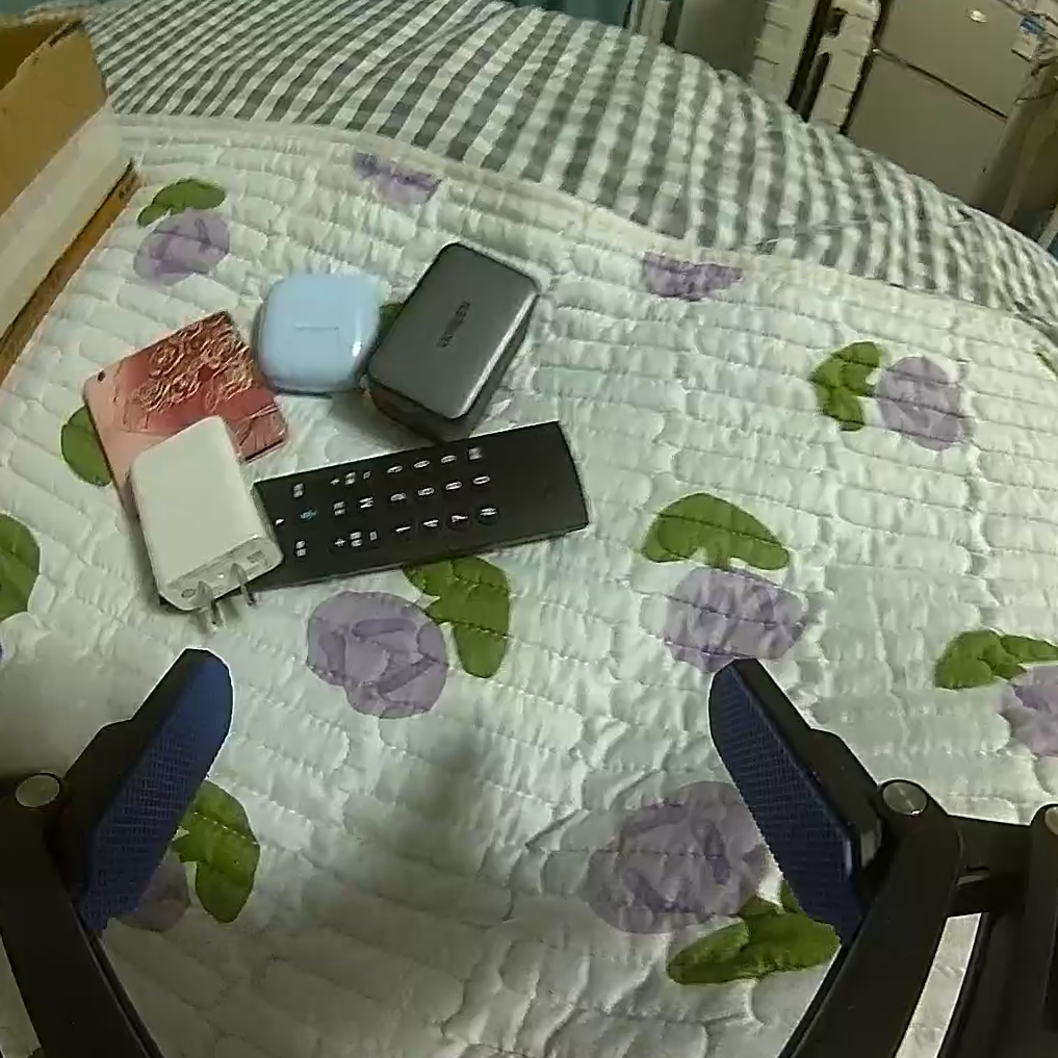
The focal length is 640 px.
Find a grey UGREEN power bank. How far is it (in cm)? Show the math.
Pixel: (435, 370)
Endpoints: (397, 314), (504, 370)
Apparent span = sqrt((504 - 397)^2 + (370 - 314)^2) = 121 px
Real span ≈ 4.2 cm
Depth = focal length * real span / apparent span = 640 * 4.2 / 121 = 22.2 cm
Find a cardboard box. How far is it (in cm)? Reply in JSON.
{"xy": [2, 150], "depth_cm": 18.1}
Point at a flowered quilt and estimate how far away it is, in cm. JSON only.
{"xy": [470, 877], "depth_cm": 14.9}
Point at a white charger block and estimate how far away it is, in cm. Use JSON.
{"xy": [204, 525], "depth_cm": 18.2}
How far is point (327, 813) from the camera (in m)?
0.163
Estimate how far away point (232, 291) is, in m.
0.246
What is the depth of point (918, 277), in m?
0.261
